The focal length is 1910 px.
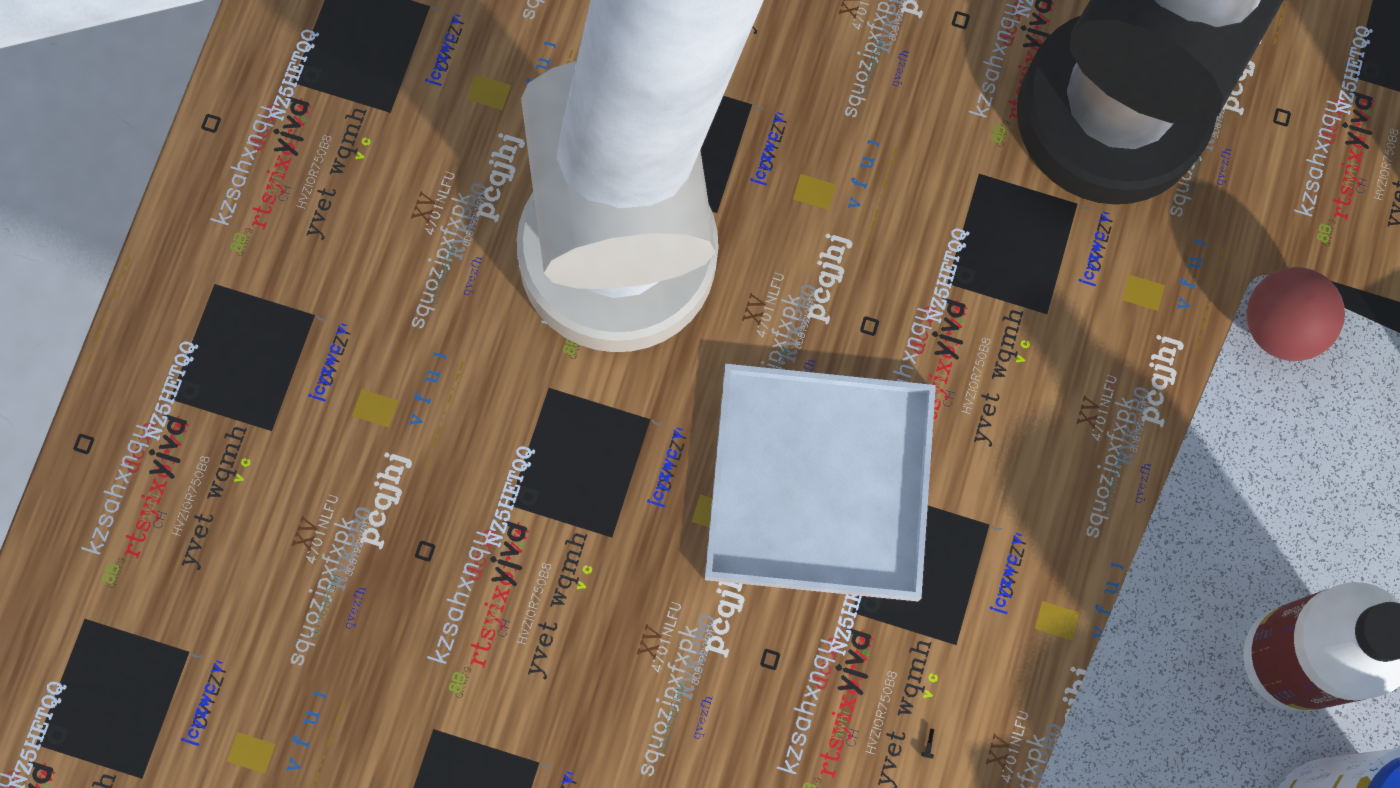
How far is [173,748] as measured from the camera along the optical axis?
1.095 m

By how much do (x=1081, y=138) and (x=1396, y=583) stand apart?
0.328m

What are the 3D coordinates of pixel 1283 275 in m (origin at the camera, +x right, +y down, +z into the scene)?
(0.348, -0.071, 1.141)

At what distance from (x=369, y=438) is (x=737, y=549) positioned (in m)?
0.229

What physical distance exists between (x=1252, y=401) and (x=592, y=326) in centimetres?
40.6

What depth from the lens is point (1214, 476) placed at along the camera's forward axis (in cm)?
115.8

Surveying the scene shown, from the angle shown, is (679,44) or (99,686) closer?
(679,44)

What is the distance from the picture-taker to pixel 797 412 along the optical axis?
1.154 m

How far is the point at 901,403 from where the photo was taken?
3.799 feet

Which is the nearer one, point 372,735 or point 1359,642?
point 1359,642

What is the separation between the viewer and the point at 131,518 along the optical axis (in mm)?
1125

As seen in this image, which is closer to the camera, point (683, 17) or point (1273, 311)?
point (683, 17)

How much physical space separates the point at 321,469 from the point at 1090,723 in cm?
47.8

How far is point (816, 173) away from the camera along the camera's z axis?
1.193 metres

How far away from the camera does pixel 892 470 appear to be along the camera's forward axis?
114.8cm

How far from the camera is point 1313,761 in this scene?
1.104m

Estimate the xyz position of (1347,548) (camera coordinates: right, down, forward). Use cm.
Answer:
(39.0, 9.3, 115.1)
